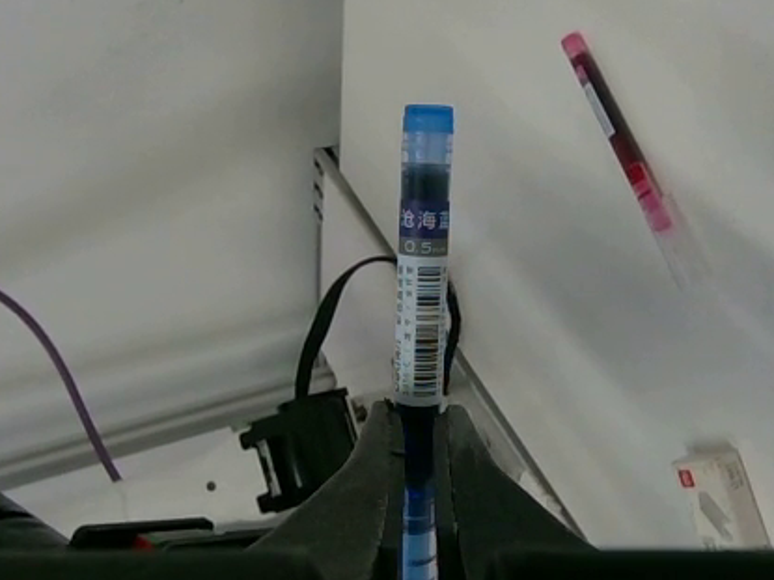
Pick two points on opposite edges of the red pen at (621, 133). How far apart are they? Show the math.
Actual size: about 13.5 cm
Opposite edges: (573, 32), (691, 277)
Size in the image = sqrt((691 - 573)^2 + (277 - 32)^2) = 272 px
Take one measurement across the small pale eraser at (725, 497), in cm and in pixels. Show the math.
Actual size: about 3.1 cm
Opposite edges: (690, 510), (752, 489)
Size in the image = sqrt((752 - 690)^2 + (510 - 489)^2) = 65 px
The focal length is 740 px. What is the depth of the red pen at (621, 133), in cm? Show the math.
Distance = focal length * actual size / size in the image = 740 * 13.5 / 272 = 36.7 cm
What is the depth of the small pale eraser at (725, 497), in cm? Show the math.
Distance = focal length * actual size / size in the image = 740 * 3.1 / 65 = 35.3 cm
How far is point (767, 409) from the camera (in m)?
0.312
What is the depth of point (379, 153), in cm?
63.8
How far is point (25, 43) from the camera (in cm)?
61.7
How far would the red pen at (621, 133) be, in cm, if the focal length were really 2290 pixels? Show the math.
Distance = focal length * actual size / size in the image = 2290 * 13.5 / 272 = 113.7 cm
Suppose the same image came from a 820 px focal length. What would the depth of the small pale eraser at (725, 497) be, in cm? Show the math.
Distance = focal length * actual size / size in the image = 820 * 3.1 / 65 = 39.1 cm
